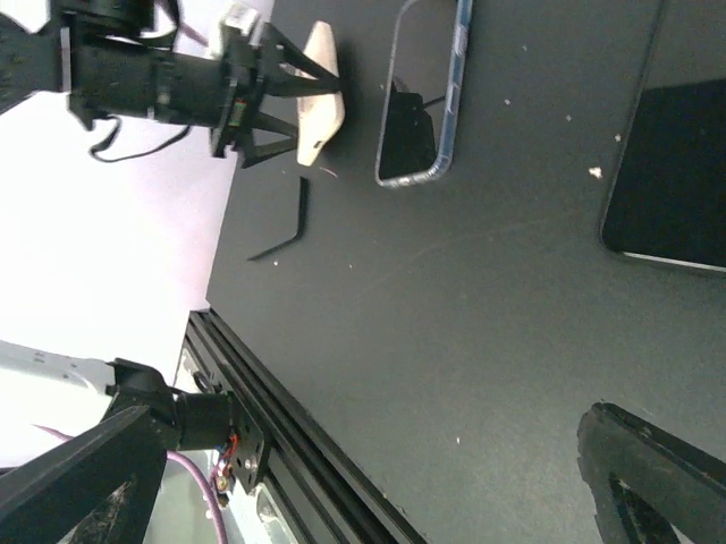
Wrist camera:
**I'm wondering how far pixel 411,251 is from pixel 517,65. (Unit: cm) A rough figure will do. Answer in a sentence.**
The distance separating pixel 517,65 and pixel 411,251 is roughly 13 centimeters.

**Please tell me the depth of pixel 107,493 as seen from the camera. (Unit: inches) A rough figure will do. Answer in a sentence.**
Along the camera's viewing axis, pixel 107,493 is 3 inches out.

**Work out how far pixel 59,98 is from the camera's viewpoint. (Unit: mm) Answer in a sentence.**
Along the camera's viewing axis, pixel 59,98 is 620 millimeters out.

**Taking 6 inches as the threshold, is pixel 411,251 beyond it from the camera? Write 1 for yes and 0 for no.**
1

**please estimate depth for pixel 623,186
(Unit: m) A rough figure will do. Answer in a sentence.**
Pixel 623,186 has a depth from the camera of 0.19 meters.

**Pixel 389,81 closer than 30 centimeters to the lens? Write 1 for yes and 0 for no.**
0

